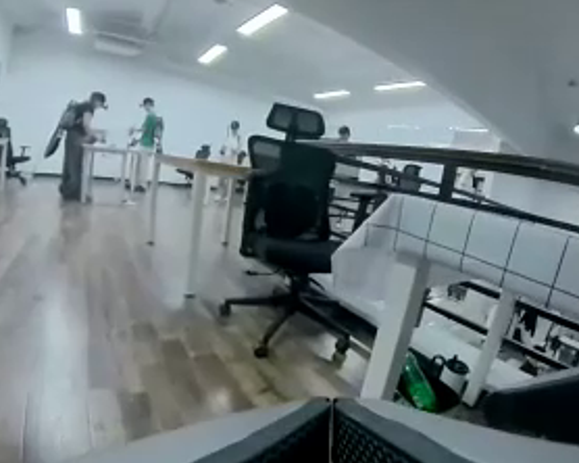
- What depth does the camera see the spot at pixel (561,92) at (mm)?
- Approximately 4045 millimetres
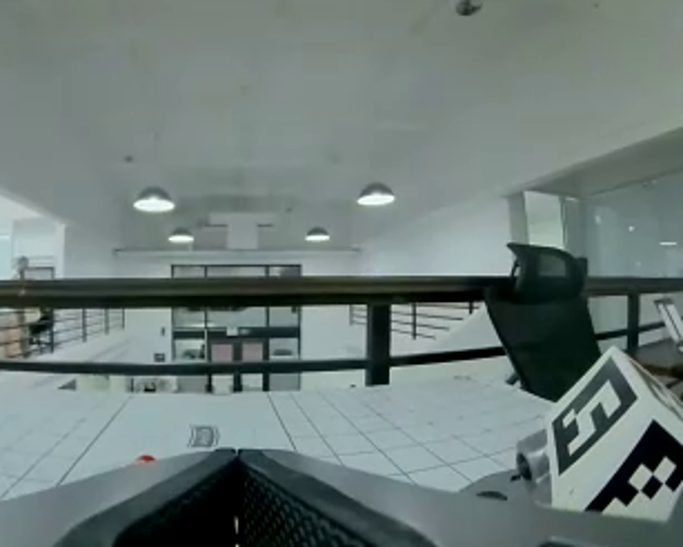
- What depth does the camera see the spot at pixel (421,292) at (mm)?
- Approximately 990 millimetres
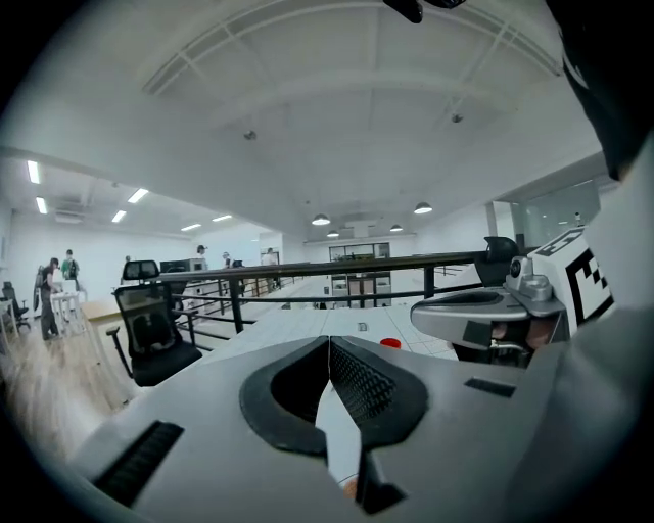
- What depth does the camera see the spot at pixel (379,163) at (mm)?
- Approximately 3676 millimetres
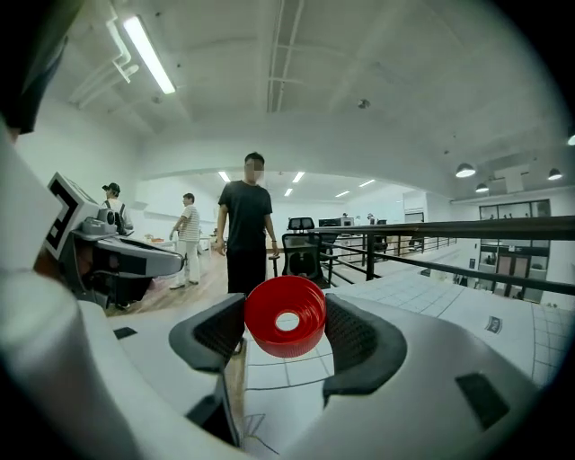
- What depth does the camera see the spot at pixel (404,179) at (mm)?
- Approximately 2900 millimetres
